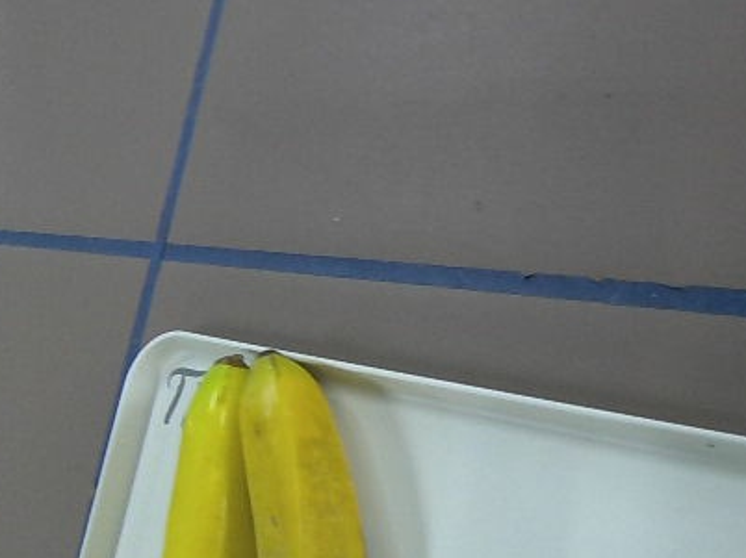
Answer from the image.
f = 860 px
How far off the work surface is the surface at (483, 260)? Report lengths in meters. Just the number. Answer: 0.000
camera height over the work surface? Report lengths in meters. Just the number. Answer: 0.299
